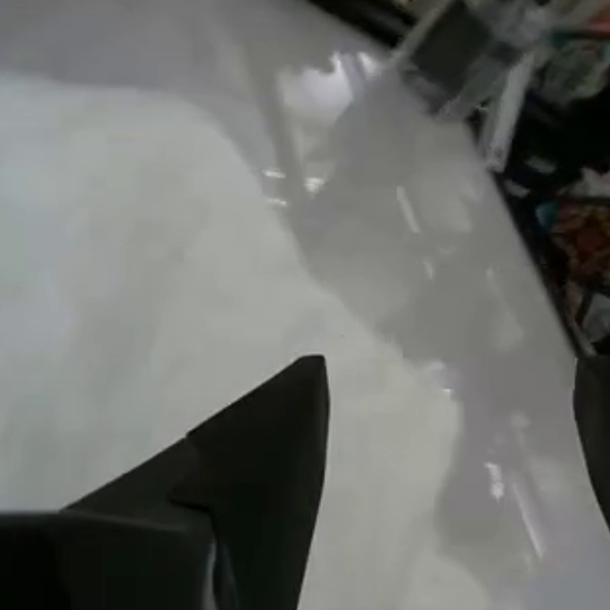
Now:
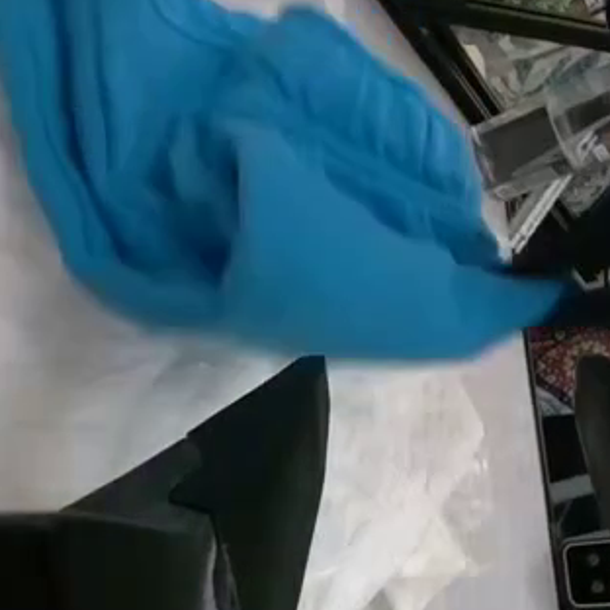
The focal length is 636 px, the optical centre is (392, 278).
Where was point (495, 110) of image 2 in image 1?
[415, 21]
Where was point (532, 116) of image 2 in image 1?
[453, 13]
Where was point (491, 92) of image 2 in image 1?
[403, 3]
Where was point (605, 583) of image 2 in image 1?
out of view
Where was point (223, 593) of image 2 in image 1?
on the gripper
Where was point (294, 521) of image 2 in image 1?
on the gripper
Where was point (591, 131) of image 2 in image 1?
out of view
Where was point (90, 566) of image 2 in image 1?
on the gripper
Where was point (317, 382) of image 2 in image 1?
on the gripper
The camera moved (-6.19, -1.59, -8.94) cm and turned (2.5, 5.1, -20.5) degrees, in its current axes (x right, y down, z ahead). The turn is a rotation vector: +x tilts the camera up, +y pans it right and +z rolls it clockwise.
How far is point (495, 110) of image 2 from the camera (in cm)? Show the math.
In image 1: (415, 21)
Lens distortion: small
With the camera's turn undone = (415, 21) rotated by (-2.5, -5.1, 20.5) degrees = (442, 67)
Shift in x = 442 - 495 = -53 px
Pixels from centre = 442 - 392 = 50 px
Depth = (focal length * move right - pixels from centre * move ahead) / shift = (636 * (-6.19) - 50 * (-8.94)) / (-53) = (-3936.84 - (-447)) / (-53) = -3489.84 / (-53) = 65.8 cm
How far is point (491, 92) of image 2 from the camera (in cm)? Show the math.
In image 1: (403, 3)
Lens distortion: small
With the camera's turn undone = (403, 3) rotated by (-2.5, -5.1, 20.5) degrees = (437, 47)
Shift in x = 437 - 491 = -54 px
Pixels from centre = 437 - 392 = 45 px
Depth = (focal length * move right - pixels from centre * move ahead) / shift = (636 * (-6.19) - 45 * (-8.94)) / (-54) = (-3936.84 - (-402.3)) / (-54) = -3534.54 / (-54) = 65.5 cm
